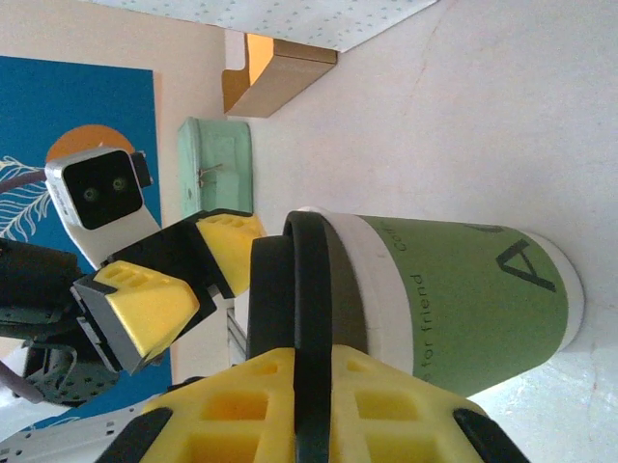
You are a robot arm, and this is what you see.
> Fingertips to the cup: how far in centimeters?
Around 5.8 centimeters
